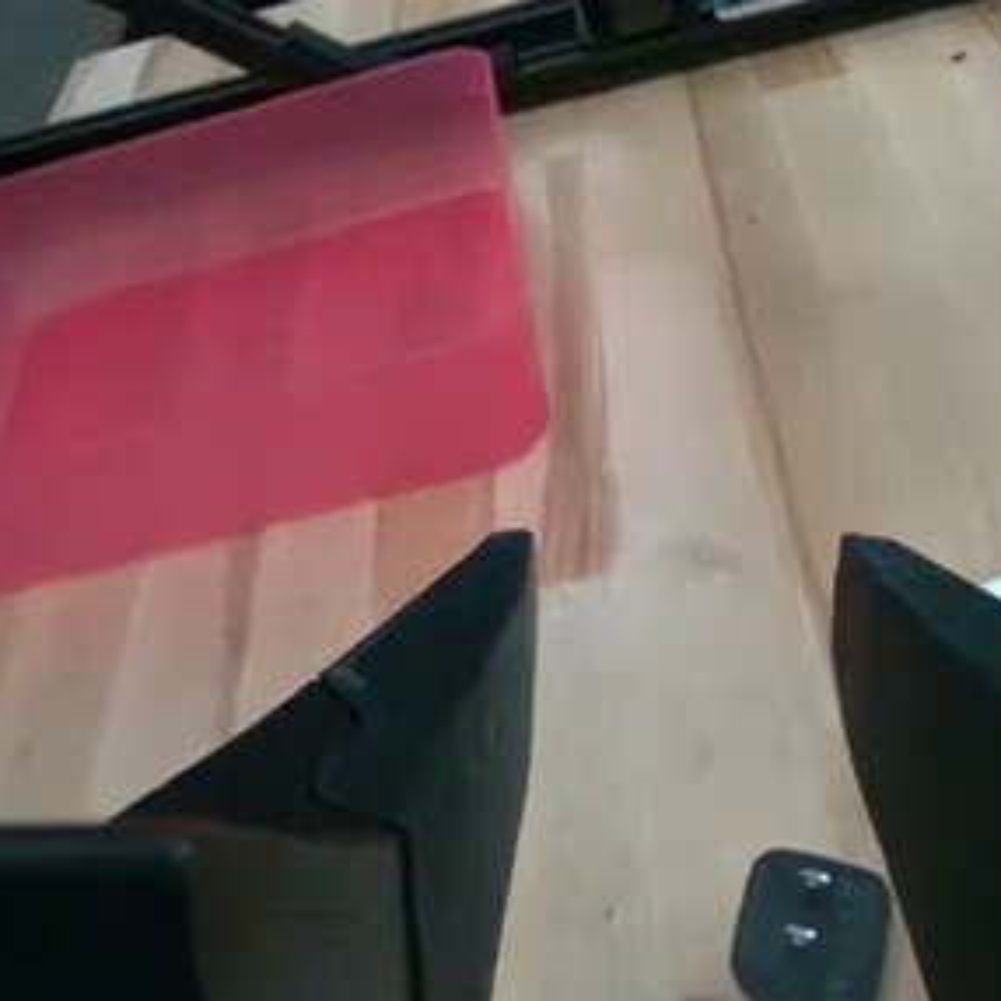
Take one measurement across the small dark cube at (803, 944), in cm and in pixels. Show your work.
Actual span ≈ 3.2 cm
Edges: (737, 933), (888, 960)
Span in pixels = sqrt((888 - 737)^2 + (960 - 933)^2) = 153 px
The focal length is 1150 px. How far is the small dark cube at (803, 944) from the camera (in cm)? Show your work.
Depth = focal length * actual span / span in pixels = 1150 * 3.2 / 153 = 24.1 cm
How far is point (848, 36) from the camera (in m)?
0.544
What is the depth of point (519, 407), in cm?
39.8
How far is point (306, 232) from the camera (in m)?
0.531
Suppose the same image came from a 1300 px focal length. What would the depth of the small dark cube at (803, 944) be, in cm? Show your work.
Depth = focal length * actual span / span in pixels = 1300 * 3.2 / 153 = 27.2 cm
